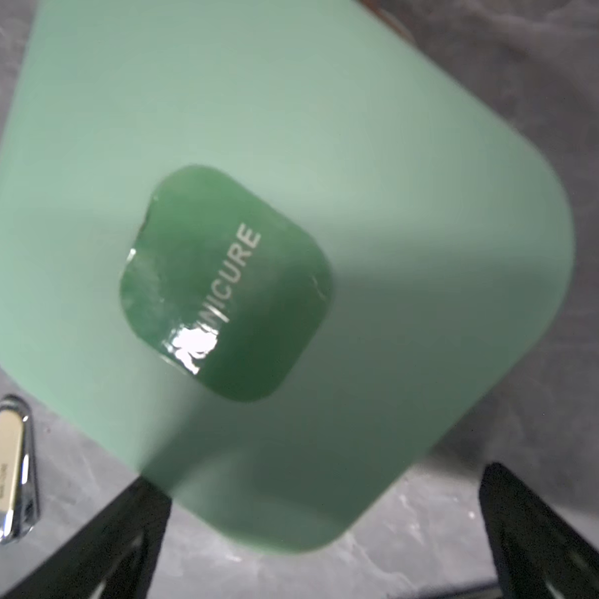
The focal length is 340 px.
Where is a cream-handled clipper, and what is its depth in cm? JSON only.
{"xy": [9, 520], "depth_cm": 12.8}
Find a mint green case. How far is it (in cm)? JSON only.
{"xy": [276, 92], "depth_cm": 5.2}
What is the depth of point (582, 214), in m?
0.079
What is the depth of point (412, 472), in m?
0.104
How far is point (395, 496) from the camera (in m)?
0.107
